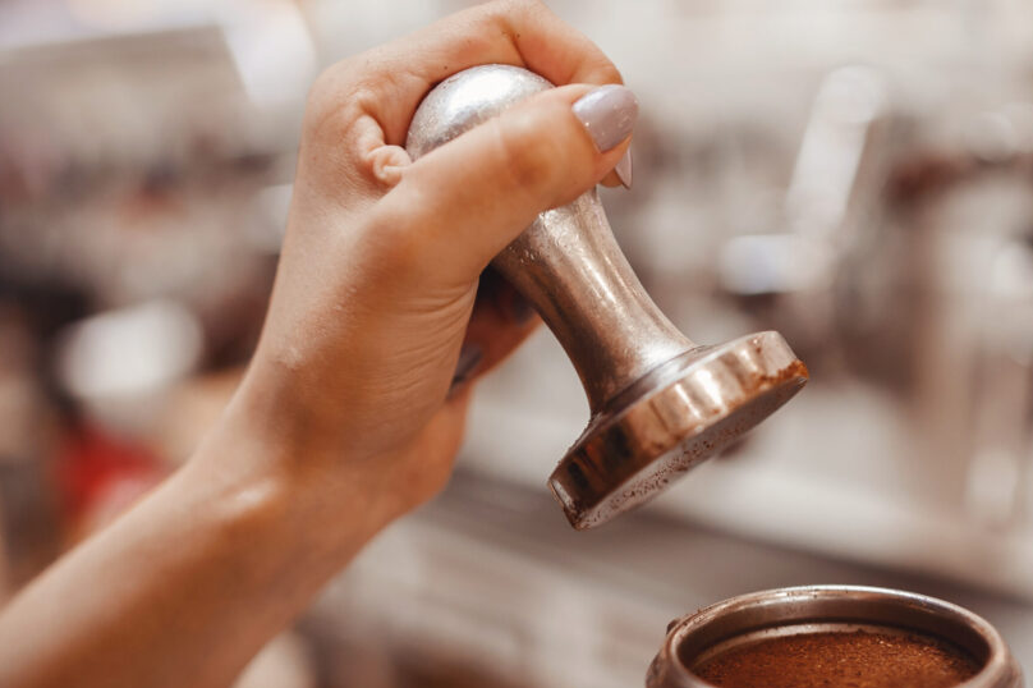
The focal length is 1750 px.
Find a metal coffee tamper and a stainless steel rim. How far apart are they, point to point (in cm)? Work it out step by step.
Metal coffee tamper: pixel (613, 331), depth ~ 36.6 cm
Stainless steel rim: pixel (843, 614), depth ~ 36.5 cm
Offset in the image plane ~ 7.6 cm
Depth offset = 36.6 - 36.5 = 0.1 cm
Straight-line distance = sqrt(offset in the image plane**2 + depth offset**2) = sqrt(7.6**2 + 0.1**2) = 7.6 cm
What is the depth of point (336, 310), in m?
0.377
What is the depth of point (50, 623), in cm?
42.7
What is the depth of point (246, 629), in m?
0.437
